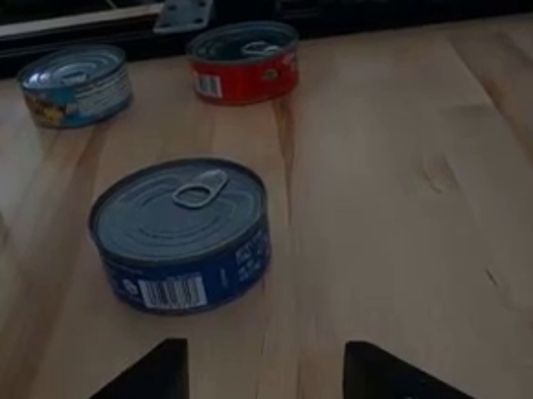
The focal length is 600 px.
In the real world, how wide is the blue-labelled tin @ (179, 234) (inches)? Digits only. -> 3.2
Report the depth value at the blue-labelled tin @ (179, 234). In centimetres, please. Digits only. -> 26.5
